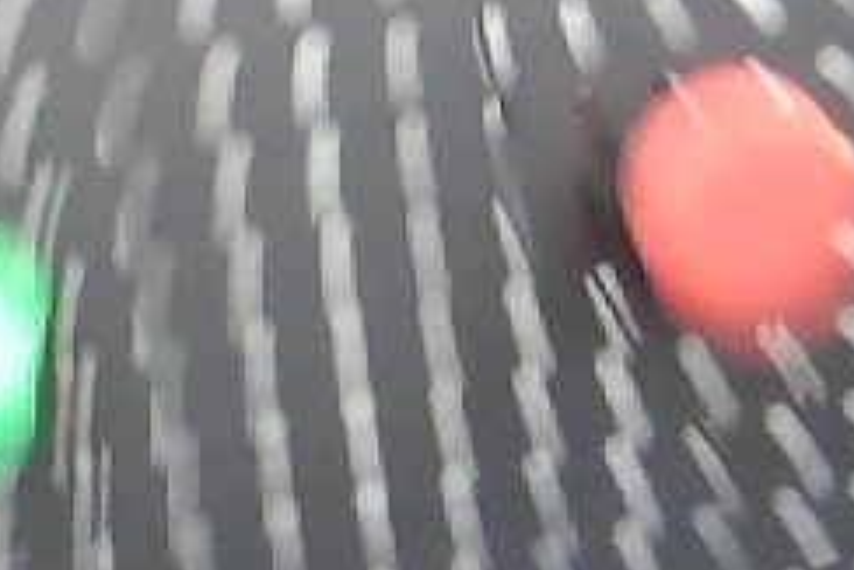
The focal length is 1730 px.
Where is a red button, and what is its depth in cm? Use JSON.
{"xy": [747, 201], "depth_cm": 26.0}
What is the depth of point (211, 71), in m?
0.261
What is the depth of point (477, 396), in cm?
27.6
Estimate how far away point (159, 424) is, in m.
0.269
